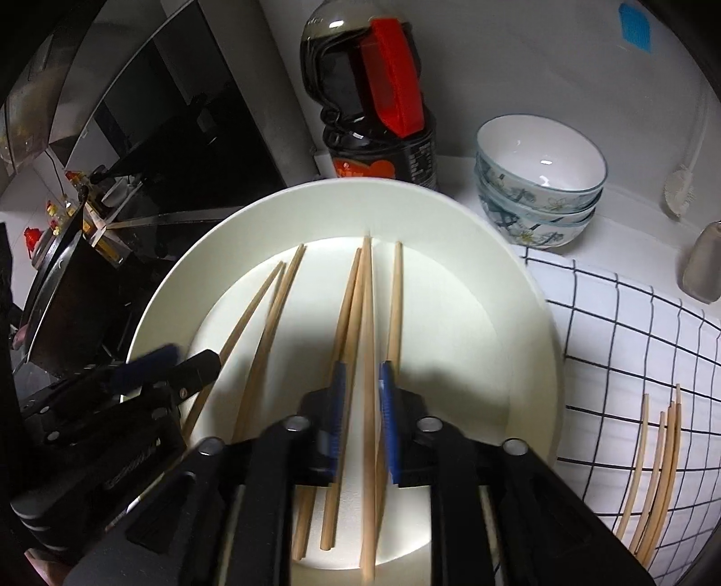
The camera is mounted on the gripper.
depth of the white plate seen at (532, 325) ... 12 cm
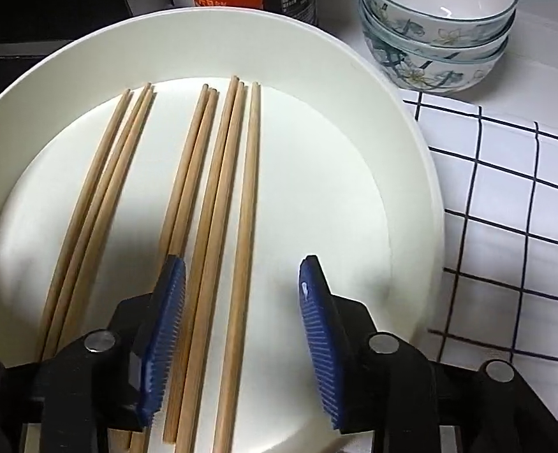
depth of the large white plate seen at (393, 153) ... 19 cm
